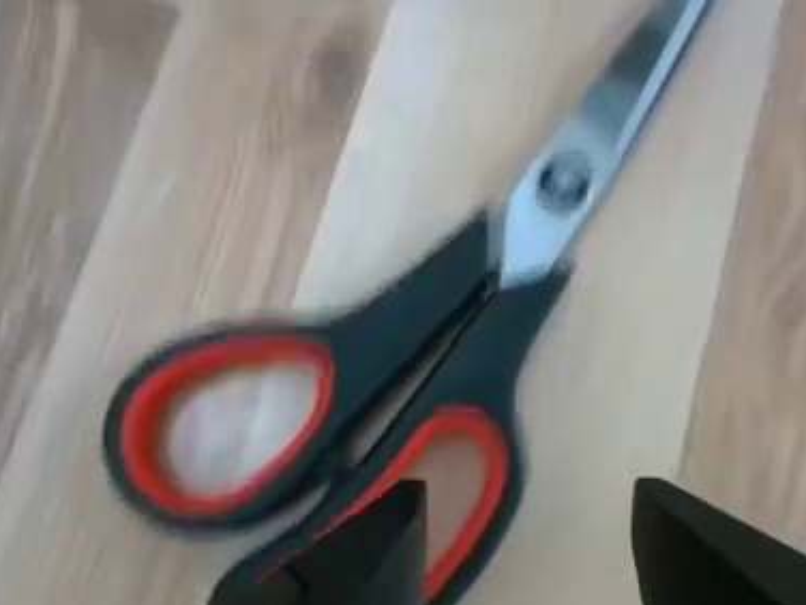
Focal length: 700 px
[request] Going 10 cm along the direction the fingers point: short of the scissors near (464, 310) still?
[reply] no
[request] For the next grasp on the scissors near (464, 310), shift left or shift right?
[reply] Left, that's it.
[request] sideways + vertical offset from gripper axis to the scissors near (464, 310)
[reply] Shift 1.2 cm left and 2.2 cm up.
